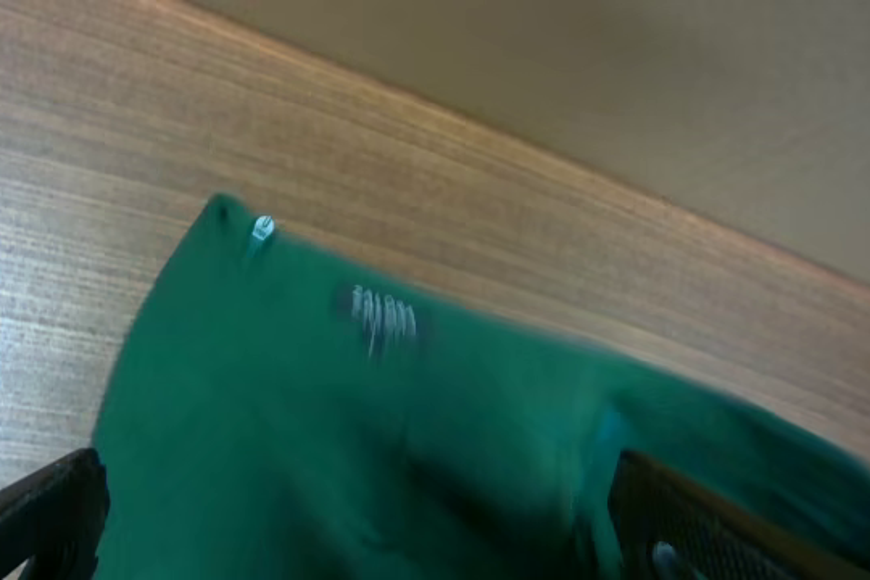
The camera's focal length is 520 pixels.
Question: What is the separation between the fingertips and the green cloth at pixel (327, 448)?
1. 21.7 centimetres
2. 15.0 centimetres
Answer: 2

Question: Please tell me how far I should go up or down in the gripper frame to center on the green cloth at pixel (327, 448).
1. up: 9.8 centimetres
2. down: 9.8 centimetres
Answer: 2

